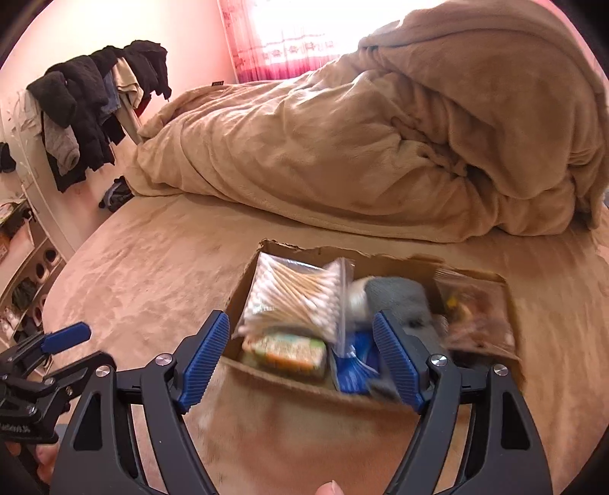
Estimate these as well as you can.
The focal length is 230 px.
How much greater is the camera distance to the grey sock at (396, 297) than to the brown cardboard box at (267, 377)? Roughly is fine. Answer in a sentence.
From the viewpoint, the grey sock at (396, 297) is farther than the brown cardboard box at (267, 377) by approximately 23 mm.
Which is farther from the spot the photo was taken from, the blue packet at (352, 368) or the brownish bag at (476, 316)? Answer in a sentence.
Between the blue packet at (352, 368) and the brownish bag at (476, 316), the one lying at greater depth is the blue packet.
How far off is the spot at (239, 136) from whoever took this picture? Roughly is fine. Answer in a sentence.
The spot at (239, 136) appears at a camera distance of 362 mm.
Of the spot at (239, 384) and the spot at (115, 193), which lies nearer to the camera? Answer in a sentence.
Of the spot at (239, 384) and the spot at (115, 193), the shallower in depth is the spot at (239, 384).
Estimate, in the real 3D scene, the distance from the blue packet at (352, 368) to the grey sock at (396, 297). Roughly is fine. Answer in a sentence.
A straight line from the blue packet at (352, 368) to the grey sock at (396, 297) would be 70 mm long.
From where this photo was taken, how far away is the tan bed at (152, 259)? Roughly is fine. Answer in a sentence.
The distance between the camera and the tan bed at (152, 259) comes out to 356 mm.
